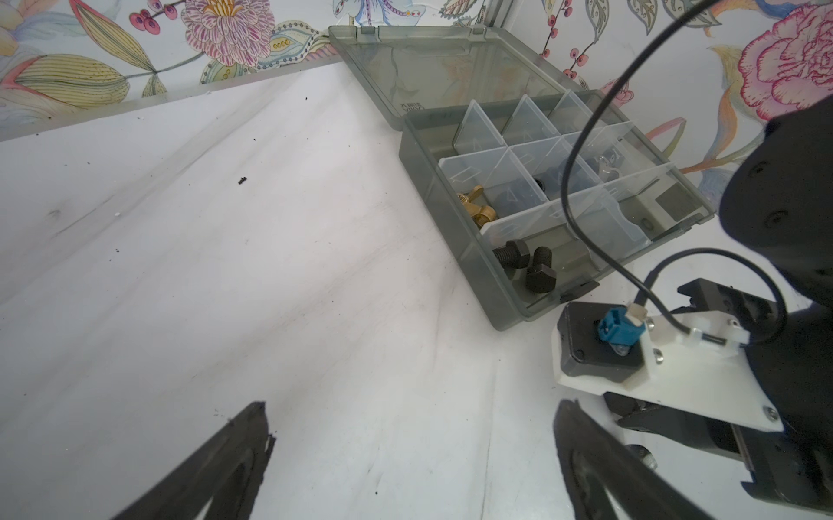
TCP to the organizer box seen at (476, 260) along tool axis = 0.137 meters.
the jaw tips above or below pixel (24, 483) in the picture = Above.
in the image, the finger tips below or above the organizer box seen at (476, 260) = Below.
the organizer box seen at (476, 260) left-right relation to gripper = Right.
